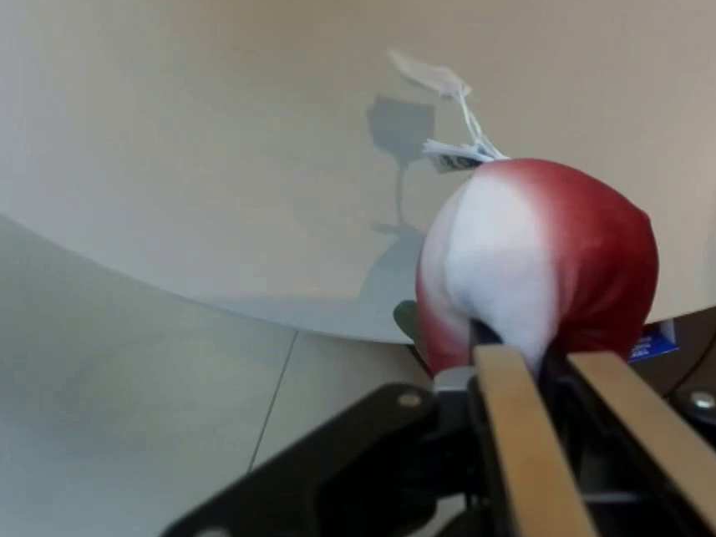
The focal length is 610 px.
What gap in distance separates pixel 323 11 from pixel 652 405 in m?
0.270

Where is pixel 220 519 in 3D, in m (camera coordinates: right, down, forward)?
(-0.019, 0.034, 0.085)

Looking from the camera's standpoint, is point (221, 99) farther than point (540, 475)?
Yes

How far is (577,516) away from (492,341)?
0.075 metres

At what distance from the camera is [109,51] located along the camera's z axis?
13.31 inches

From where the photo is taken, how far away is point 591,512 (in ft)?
0.264

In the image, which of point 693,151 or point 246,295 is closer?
point 693,151

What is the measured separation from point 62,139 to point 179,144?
0.066 meters

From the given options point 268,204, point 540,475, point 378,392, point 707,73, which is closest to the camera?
point 540,475

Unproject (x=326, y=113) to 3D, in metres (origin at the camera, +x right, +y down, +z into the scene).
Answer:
(-0.017, -0.086, 0.342)

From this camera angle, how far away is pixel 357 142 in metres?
0.348

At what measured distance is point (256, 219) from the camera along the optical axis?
14.89 inches

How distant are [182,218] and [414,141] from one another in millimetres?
149

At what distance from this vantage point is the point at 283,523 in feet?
0.277

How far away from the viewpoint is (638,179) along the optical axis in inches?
13.26

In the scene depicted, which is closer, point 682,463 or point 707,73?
point 682,463

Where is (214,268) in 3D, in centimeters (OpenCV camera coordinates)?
(-9.0, 0.0, 39.7)

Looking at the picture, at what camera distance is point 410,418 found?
110 millimetres

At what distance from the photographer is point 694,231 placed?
13.67 inches

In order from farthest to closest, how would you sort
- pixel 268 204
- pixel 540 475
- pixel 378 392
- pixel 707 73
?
pixel 268 204 → pixel 707 73 → pixel 378 392 → pixel 540 475

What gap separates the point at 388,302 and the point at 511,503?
1.042 ft

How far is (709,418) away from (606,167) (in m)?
0.252

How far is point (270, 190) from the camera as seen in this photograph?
0.368 meters
